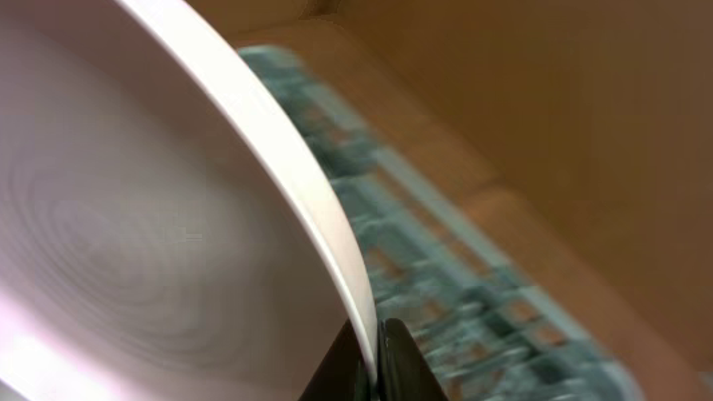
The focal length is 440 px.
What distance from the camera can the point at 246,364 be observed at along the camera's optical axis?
5.04 inches

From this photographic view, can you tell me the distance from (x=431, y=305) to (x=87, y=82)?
36.1 cm

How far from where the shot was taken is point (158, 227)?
11.3cm

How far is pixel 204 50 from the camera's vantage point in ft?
0.22

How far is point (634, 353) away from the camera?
53.0cm

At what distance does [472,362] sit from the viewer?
15.22 inches

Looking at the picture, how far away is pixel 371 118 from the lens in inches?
23.67

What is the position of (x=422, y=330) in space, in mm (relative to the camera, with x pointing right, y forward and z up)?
(61, 401, -119)

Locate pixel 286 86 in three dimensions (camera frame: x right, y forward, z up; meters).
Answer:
(-0.071, 0.443, 0.117)

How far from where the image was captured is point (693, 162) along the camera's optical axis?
44.5 cm

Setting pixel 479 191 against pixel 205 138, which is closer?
pixel 205 138

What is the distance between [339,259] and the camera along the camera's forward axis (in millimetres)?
71

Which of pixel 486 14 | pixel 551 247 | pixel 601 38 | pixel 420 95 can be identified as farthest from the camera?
pixel 420 95

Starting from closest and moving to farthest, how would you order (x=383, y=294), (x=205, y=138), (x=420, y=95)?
(x=205, y=138)
(x=383, y=294)
(x=420, y=95)

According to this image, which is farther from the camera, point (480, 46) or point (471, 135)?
point (471, 135)

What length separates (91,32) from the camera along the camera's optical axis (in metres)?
0.08

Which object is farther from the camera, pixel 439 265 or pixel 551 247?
pixel 551 247

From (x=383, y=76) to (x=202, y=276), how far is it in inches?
22.93

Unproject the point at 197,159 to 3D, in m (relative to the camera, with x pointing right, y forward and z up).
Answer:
(-0.034, 0.095, 0.009)

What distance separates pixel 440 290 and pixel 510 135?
259 mm

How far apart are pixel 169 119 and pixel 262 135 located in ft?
0.11

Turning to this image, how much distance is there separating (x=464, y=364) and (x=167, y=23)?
0.39 m

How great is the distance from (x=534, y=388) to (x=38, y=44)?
417 millimetres
